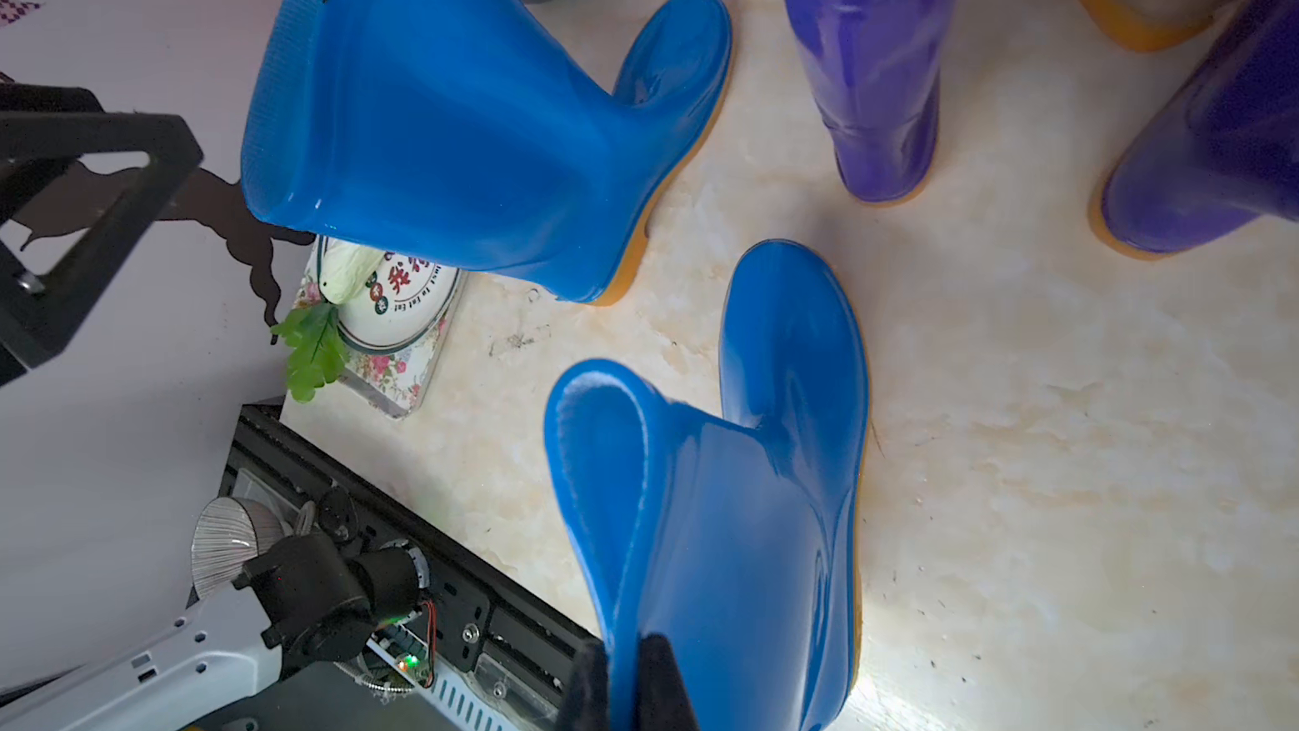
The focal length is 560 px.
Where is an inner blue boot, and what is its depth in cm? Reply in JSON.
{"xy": [434, 140], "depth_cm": 28.5}
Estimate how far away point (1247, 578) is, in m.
0.30
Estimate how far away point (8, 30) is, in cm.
43.4
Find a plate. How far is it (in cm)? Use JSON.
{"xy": [401, 303], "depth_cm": 56.3}
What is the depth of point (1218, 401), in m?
0.31
